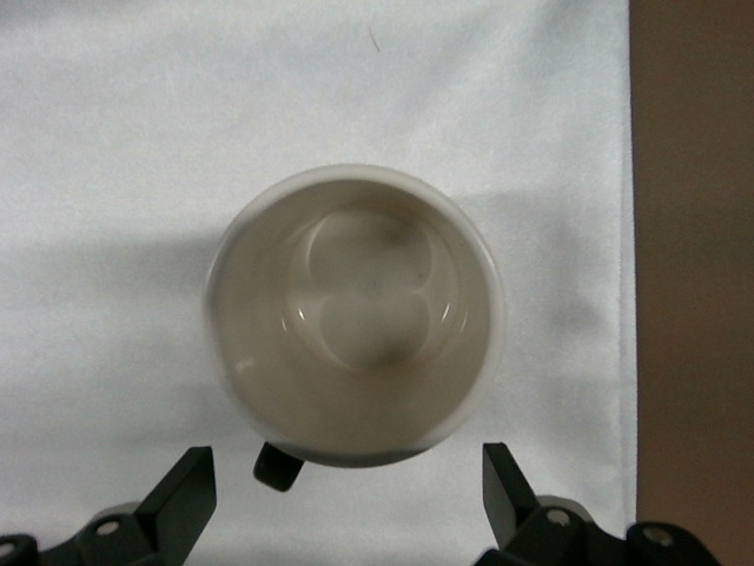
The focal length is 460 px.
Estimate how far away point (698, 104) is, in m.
0.210
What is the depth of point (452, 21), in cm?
21.0
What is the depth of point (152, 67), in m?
0.223
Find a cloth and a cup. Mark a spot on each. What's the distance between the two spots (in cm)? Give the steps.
Cloth: at (153, 114), depth ≈ 22.5 cm
Cup: at (355, 297), depth ≈ 22.3 cm
Gap across the image ≈ 13.5 cm
Depth gap = 22.5 − 22.3 = 0.2 cm
Distance = √(gap across the image² + depth gap²) = √(13.5² + 0.2²) = 13.5 cm
